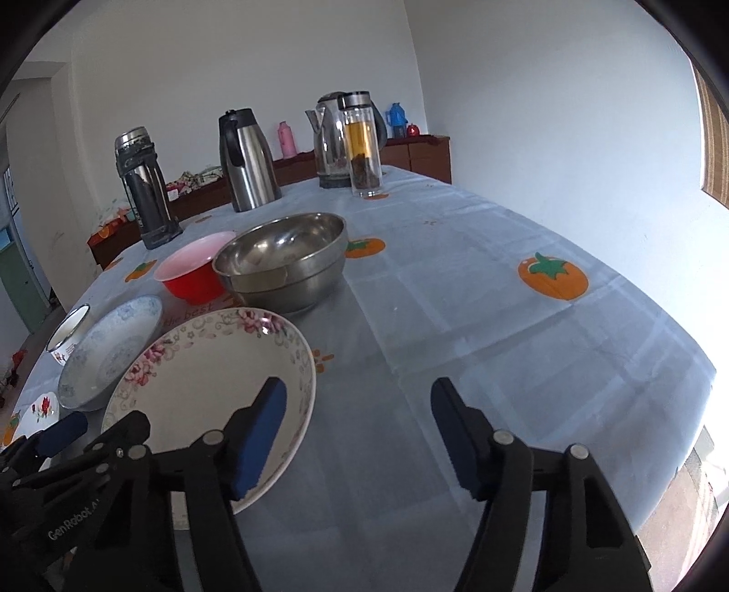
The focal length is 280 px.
Does the surface at 487,272 lie farther from the camera than the surface at 577,314?
Yes.

Less than 400 cm from the camera: is that where the surface at 460,128 is?
Yes.

How much distance separates the camera from the surface at 240,240? Answer in cm. Just the number.
27.0

Tell me the distance from the viewpoint to the surface at 529,300. Answer in cm. Just the number.
21.3

What's the z-distance of the surface at 482,375 from the camera? Answer in cm. Just the number.
16.4

Check whether the distance from the camera to the surface at 392,175 is below 100 cm.
Yes.

